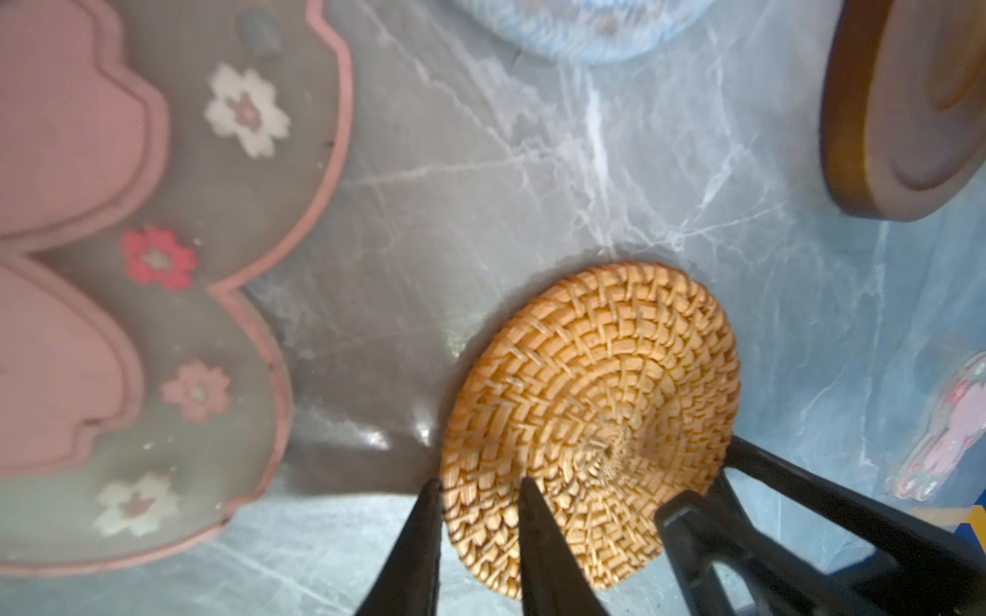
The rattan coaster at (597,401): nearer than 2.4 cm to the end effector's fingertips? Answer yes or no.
no

